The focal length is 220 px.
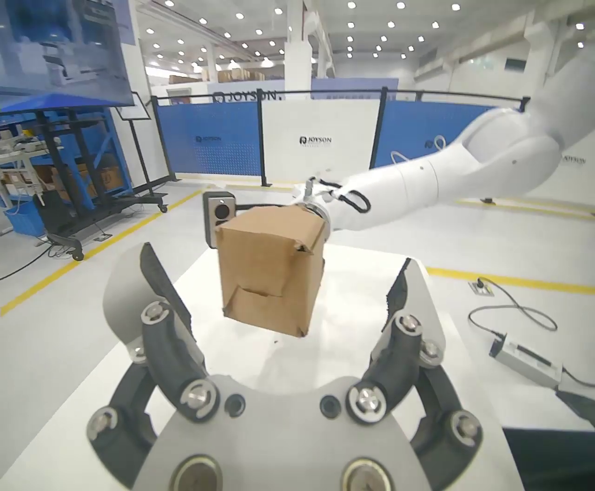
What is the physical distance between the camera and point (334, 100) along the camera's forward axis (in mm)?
2400

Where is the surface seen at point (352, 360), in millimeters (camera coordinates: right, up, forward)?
(110, -180, 355)

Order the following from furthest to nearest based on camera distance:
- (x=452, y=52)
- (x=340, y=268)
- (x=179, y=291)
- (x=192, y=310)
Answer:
1. (x=452, y=52)
2. (x=340, y=268)
3. (x=179, y=291)
4. (x=192, y=310)

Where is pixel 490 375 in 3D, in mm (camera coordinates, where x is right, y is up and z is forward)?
(898, -550, 898)

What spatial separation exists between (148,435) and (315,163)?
9.861 feet

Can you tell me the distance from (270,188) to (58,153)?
2131mm

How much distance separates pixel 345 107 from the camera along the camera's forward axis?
2407mm

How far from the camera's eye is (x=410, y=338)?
7.4 centimetres

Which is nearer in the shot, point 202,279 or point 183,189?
point 202,279

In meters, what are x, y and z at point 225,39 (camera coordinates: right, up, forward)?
(-1.375, 4.891, 4.905)

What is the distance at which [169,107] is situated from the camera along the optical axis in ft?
9.488

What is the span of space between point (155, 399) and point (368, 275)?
19.00 inches

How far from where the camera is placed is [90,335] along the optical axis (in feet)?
3.496

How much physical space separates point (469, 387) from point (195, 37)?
21.685 ft

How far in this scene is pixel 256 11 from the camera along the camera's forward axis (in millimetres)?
4248

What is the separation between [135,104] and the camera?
2.053m

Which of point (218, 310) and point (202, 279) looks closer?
point (218, 310)

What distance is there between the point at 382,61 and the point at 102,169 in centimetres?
674.8

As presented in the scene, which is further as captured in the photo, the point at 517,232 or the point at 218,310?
the point at 517,232

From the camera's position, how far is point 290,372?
0.336 m

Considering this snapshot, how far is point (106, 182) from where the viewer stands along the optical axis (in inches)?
94.51

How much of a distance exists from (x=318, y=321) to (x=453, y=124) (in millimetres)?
2921

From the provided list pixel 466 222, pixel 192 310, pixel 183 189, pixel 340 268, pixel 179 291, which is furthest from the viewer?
pixel 183 189
